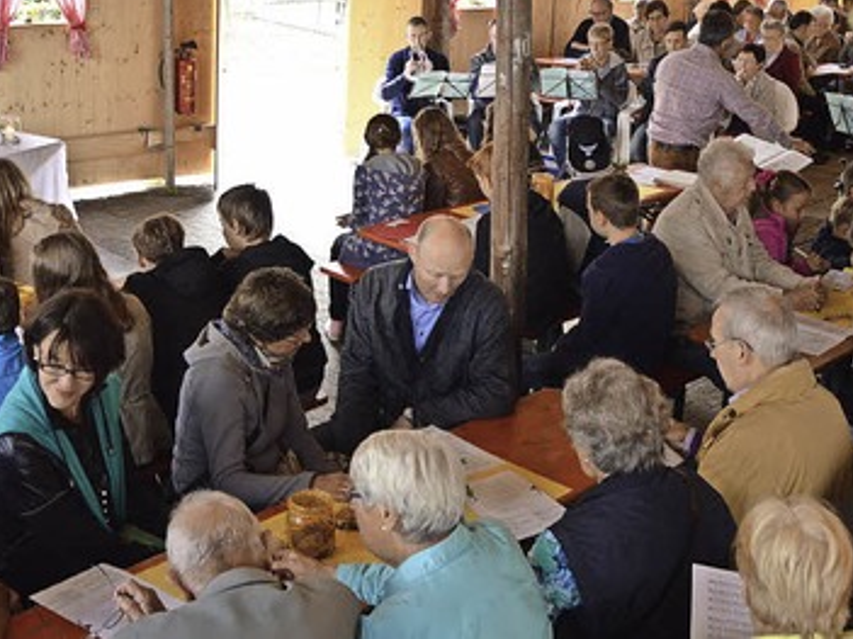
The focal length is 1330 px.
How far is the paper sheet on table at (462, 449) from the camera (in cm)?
434.4
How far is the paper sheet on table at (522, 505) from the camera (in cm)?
398.0
